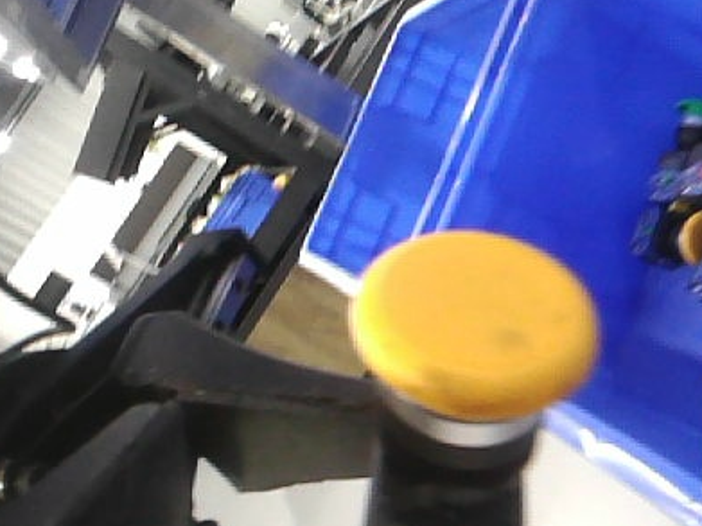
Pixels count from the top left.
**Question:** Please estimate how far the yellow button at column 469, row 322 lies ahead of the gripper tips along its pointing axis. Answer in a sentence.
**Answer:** For the fingertips to be even with the yellow button at column 469, row 322, the arm must advance 1.4 cm.

